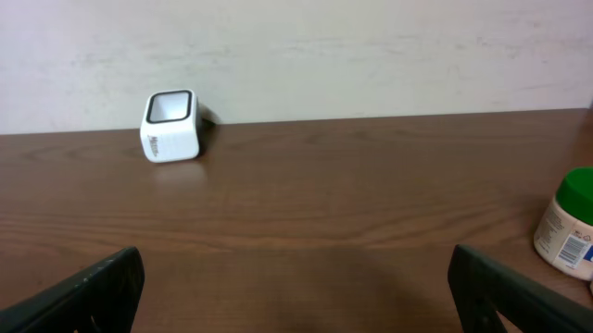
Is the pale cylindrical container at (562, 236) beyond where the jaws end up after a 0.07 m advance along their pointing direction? yep
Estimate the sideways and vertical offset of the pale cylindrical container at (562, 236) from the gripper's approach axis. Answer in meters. 0.237 m to the right, then 0.095 m down
